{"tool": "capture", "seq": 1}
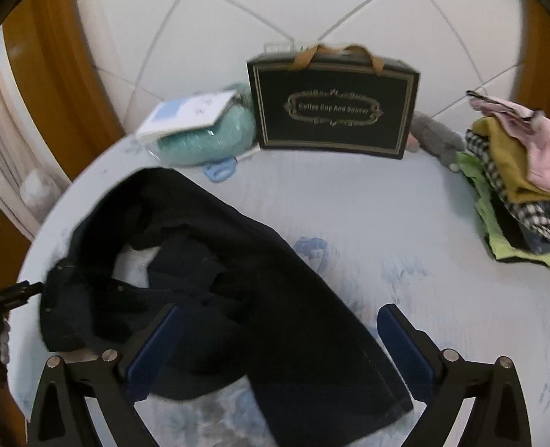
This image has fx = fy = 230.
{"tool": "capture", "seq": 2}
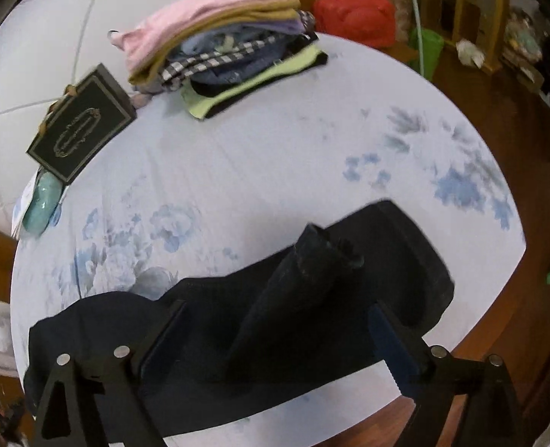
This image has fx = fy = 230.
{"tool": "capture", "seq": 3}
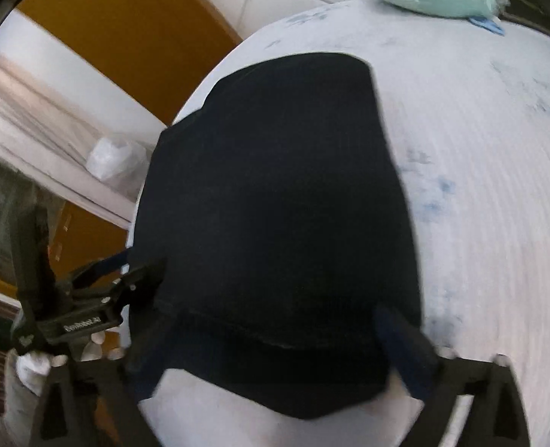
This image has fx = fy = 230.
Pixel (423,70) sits 17.1 cm from the camera.
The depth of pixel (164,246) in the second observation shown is 28.7 cm.
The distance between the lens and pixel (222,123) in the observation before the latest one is 35.8 cm.
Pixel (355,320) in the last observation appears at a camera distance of 12.9 cm.
